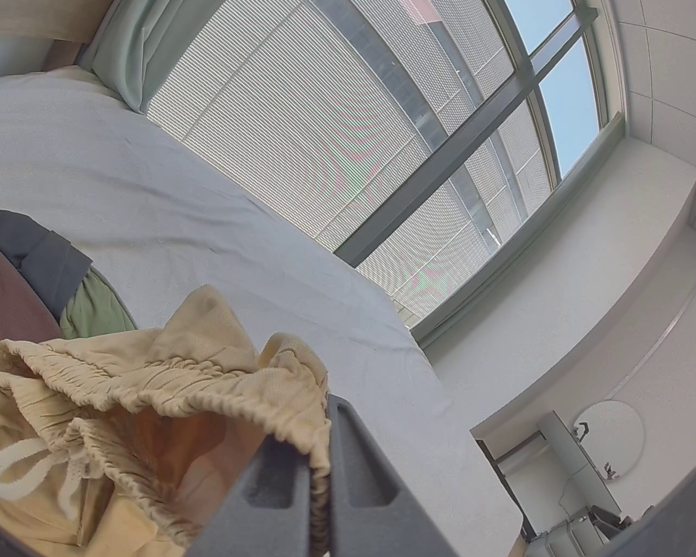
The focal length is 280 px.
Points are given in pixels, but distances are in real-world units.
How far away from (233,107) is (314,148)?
1.396ft

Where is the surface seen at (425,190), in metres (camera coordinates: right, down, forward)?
(0.436, -0.484, 1.498)

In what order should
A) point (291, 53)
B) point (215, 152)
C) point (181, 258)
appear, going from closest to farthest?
point (181, 258) → point (291, 53) → point (215, 152)

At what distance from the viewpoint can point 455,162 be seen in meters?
1.451

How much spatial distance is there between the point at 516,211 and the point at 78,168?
2.507m

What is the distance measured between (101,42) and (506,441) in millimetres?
3512

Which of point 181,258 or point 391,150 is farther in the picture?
point 391,150

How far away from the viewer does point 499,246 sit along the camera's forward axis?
2080 millimetres

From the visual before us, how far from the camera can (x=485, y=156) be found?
5.152ft

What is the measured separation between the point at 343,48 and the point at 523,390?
2278 millimetres

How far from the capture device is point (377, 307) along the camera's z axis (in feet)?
4.579

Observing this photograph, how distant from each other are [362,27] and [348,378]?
4.452 feet

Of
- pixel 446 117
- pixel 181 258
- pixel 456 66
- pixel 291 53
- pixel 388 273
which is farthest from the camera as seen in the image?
pixel 388 273

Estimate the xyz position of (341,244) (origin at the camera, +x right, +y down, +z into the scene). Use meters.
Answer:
(-0.040, -0.205, 1.693)

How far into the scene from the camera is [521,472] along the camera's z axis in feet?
6.287

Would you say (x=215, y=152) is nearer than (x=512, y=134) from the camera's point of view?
Yes

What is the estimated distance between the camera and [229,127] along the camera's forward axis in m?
1.009

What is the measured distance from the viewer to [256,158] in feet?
3.772

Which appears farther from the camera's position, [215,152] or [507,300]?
[507,300]

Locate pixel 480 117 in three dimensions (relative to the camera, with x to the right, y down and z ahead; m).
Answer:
(0.803, -0.921, 1.425)

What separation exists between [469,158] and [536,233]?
936 millimetres

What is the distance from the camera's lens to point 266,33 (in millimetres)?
822

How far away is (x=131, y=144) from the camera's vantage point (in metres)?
0.565
